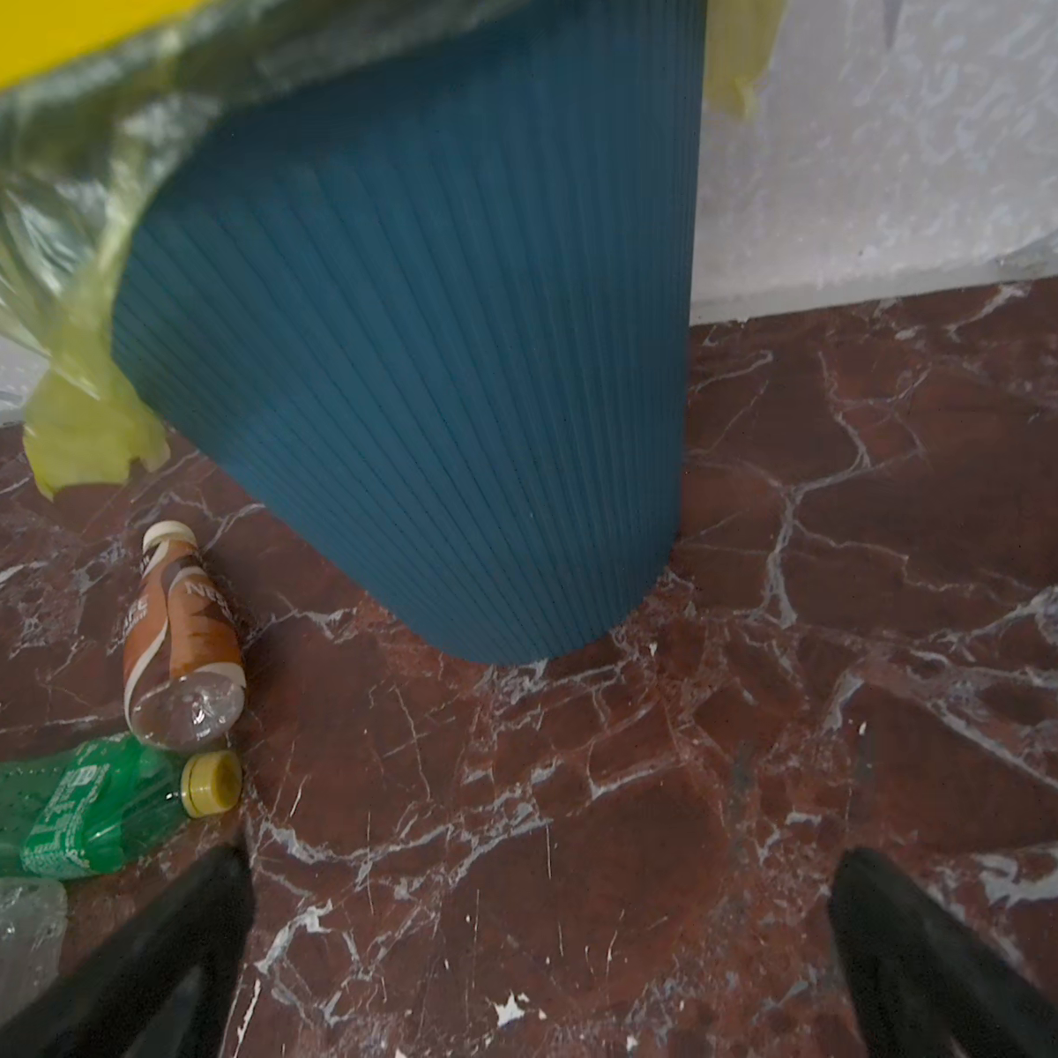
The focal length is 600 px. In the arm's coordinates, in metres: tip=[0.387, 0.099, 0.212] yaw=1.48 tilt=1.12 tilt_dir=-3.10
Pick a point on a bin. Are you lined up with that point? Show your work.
Bin: pixel (424, 367)
Going straight down, the gripper lands at: (649, 949)
Error right in the image ≈ -0.024 m
Error up in the image ≈ 0.107 m
Image right, in the arm's axes = (cos(yaw), sin(yaw)) = (cos(1.48), sin(1.48)) = (0.091, 0.996)
Image up, in the arm's axes = (-sin(yaw), cos(yaw)) = (-0.996, 0.091)
Move = error right × image right + error up × image up = -0.024 × (0.091, 0.996) + 0.107 × (-0.996, 0.091) = (-0.109, -0.014) m
Target = tip + move = (0.387, 0.099) + (-0.109, -0.014) = (0.278, 0.085) m
Length of the move = √((-0.109)² + (-0.014)²) = 0.110 m
Lined up (within 0.02 m)? 0.110 ≥ 0.02, so no
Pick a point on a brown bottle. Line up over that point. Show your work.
Brown bottle: pixel (182, 631)
Going straight down, the gripper lands at: (649, 949)
Error right in the image ≈ -0.235 m
Error up in the image ≈ 0.141 m
Image right, in the arm's axes = (cos(yaw), sin(yaw)) = (cos(1.48), sin(1.48)) = (0.091, 0.996)
Image up, in the arm's axes = (-sin(yaw), cos(yaw)) = (-0.996, 0.091)
Move = error right × image right + error up × image up = -0.235 × (0.091, 0.996) + 0.141 × (-0.996, 0.091) = (-0.162, -0.221) m
Target = tip + move = (0.387, 0.099) + (-0.162, -0.221) = (0.225, -0.122) m
Length of the move = √((-0.162)² + (-0.221)²) = 0.274 m
Lined up already (within 0.02 m)? 0.274 ≥ 0.02, so no
